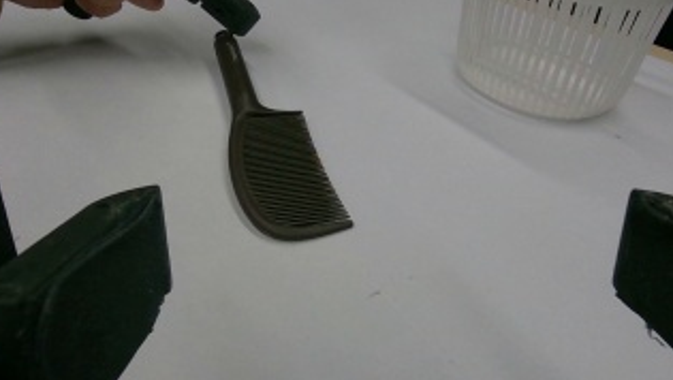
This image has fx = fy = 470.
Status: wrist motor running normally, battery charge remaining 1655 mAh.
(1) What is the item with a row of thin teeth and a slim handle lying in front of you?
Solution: It is a comb.
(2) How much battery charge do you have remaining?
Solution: 1655 mAh
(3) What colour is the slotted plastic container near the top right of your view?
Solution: It is a translucent white.
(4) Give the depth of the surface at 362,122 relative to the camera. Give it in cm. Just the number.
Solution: 31.3
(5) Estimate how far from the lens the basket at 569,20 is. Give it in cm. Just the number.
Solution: 27.5
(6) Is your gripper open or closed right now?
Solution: My gripper is open.
